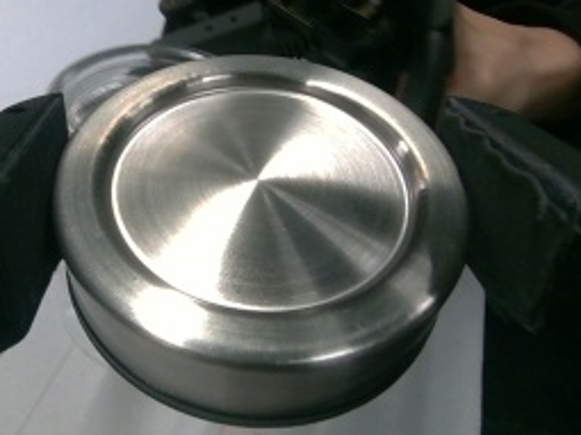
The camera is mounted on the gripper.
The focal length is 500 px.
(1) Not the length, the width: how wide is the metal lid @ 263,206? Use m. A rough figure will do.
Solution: Approximately 0.06 metres
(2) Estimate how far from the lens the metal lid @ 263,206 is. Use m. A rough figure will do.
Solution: Approximately 0.09 metres
